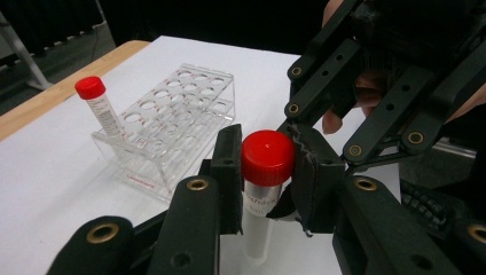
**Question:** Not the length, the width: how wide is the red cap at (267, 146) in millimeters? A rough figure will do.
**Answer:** 17 mm

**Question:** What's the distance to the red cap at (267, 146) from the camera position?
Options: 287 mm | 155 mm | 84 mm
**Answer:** 84 mm

